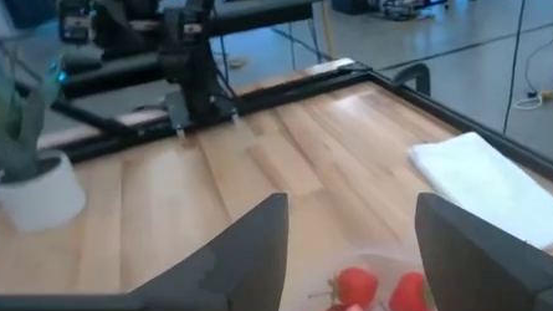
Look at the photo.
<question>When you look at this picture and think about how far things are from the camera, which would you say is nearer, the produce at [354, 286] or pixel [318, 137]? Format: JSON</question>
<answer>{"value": "produce at [354, 286]"}</answer>
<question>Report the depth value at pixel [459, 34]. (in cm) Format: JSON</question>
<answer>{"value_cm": 348.4}</answer>
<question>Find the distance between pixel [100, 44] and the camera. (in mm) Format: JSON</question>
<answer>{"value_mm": 515}</answer>
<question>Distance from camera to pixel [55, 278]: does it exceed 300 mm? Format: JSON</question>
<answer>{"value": true}</answer>
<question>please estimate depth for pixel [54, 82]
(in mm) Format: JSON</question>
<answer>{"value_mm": 577}</answer>
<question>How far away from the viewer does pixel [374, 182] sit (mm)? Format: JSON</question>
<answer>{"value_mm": 549}</answer>
